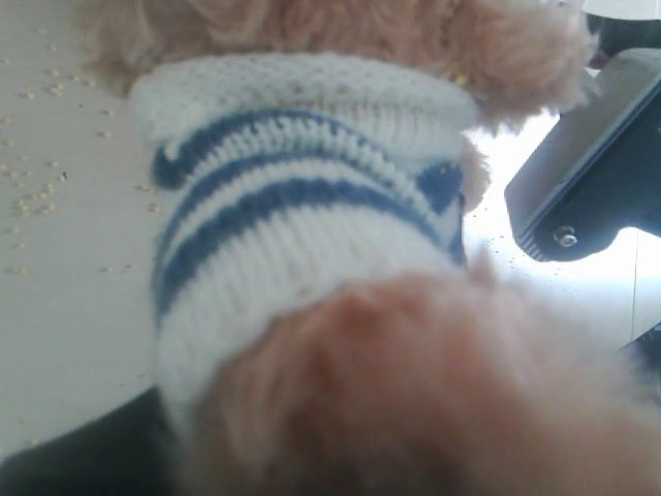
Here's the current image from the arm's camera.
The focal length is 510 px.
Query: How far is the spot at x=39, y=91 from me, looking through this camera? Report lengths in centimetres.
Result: 17.8cm
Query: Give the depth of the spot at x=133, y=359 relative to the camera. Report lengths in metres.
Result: 0.211m
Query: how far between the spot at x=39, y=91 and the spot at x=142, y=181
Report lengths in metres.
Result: 0.048m
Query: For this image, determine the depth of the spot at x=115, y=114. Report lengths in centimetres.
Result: 19.8cm
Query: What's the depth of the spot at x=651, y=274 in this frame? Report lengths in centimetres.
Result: 88.5cm
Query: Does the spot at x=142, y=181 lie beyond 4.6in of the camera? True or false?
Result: True
